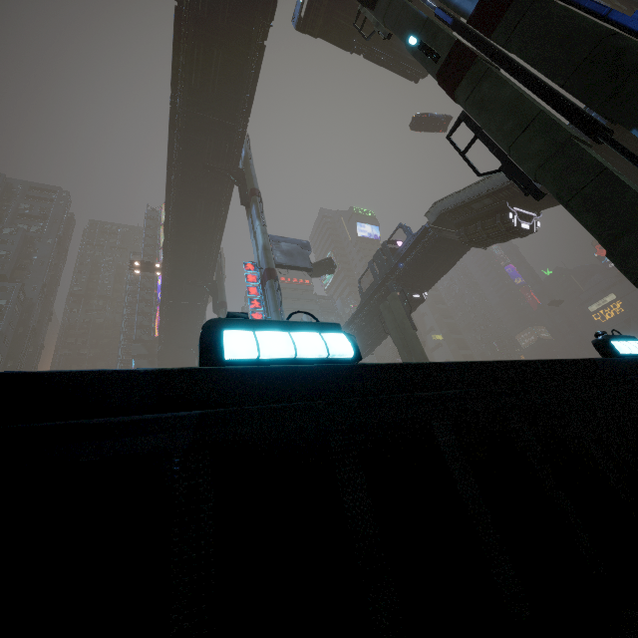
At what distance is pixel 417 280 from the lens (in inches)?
1142

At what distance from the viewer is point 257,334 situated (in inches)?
97.5

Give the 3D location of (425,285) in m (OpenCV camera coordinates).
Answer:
(9.98, -3.14, 30.00)

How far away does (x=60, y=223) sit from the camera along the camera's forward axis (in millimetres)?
66750

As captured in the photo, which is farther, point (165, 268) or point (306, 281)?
point (306, 281)

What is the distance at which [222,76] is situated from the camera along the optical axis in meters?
23.1

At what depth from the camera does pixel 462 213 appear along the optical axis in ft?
74.2

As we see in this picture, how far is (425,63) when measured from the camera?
29.5ft

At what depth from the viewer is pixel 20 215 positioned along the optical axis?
64.6m

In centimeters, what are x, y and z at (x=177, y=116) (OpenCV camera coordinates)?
(-1100, -1582, 2488)

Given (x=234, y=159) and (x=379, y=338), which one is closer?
(x=234, y=159)

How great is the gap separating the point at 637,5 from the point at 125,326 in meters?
78.7

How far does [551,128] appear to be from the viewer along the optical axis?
5.92 m

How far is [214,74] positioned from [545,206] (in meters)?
24.8

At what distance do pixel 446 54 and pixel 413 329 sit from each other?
17980 millimetres

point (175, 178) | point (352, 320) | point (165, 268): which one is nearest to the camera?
point (175, 178)

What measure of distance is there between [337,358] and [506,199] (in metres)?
22.7

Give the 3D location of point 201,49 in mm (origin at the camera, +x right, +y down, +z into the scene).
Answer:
(-7940, -18280, 21625)

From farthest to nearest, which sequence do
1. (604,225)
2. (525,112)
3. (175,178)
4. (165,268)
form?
(165,268) > (175,178) > (525,112) > (604,225)

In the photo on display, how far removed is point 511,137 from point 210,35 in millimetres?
23703

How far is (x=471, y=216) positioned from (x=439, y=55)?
15.7 m

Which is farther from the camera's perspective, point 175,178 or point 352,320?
point 352,320

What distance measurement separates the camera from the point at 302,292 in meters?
76.4
